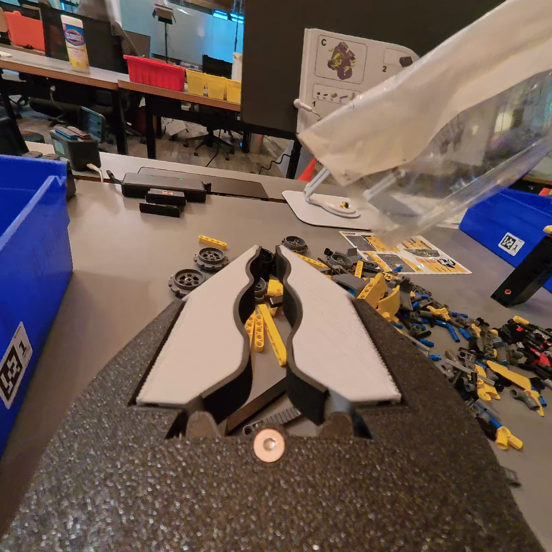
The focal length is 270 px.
- true distance pixel 182,147 to pixel 435,204: 384.8cm
- less depth (pixel 509,322 vs pixel 9,72): pixel 509,322
- extra depth of pixel 463,148 over pixel 383,418: 12.5cm
- farther from camera (pixel 435,204 vs pixel 476,50): pixel 435,204
- pixel 182,147 depth (from camera): 343.9cm
